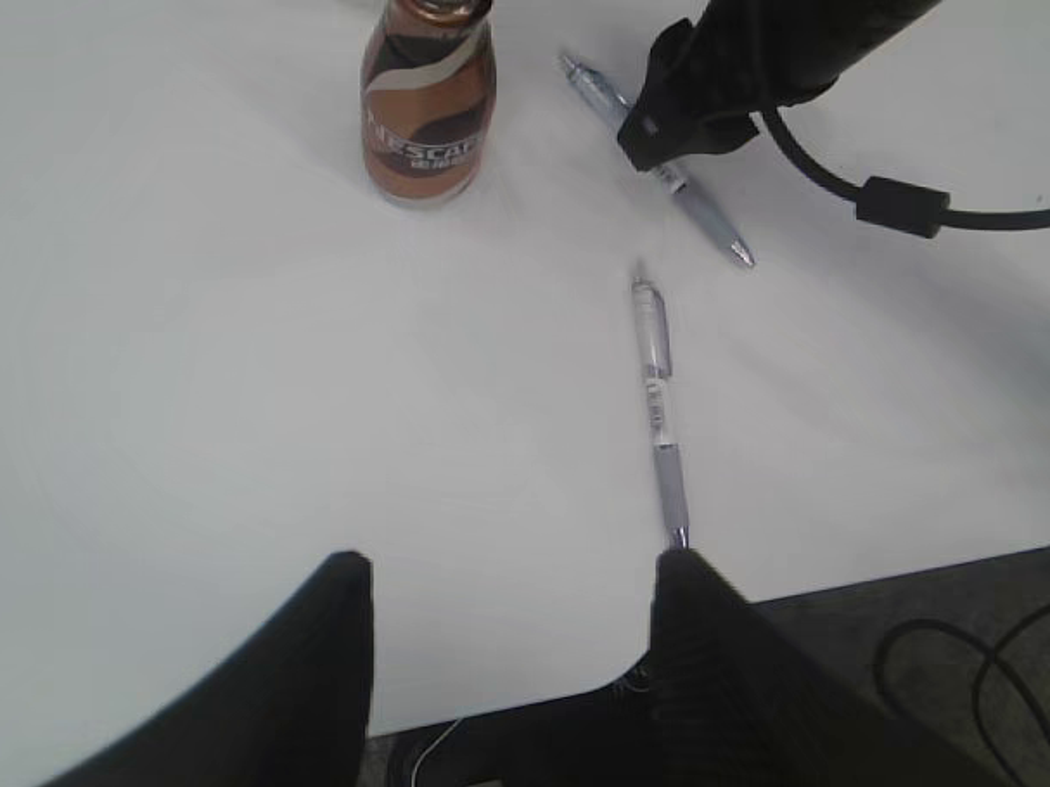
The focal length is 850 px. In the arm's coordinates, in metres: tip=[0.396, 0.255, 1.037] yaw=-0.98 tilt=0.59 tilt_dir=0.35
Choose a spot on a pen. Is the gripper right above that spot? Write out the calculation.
Pen: at (594, 87)
Spot straight below the gripper: (407, 576)
Error right in the image ≈ 0.090 m
Error up in the image ≈ 0.249 m
Image right, in the arm's axes = (cos(yaw), sin(yaw)) = (cos(-0.98), sin(-0.98)) = (0.557, -0.830)
Image up, in the arm's axes = (-sin(yaw), cos(yaw)) = (0.830, 0.557)
Move = error right * image right + error up * image up = 0.090 * (0.557, -0.830) + 0.249 * (0.830, 0.557) = (0.257, 0.064) m
New position = tip + move = (0.396, 0.255) + (0.257, 0.064) = (0.653, 0.319) m
Distance to move = sqrt(0.257^2 + 0.064^2) = 0.265 m
Lined up (within 0.02 m)? 0.265 >= 0.02, so no
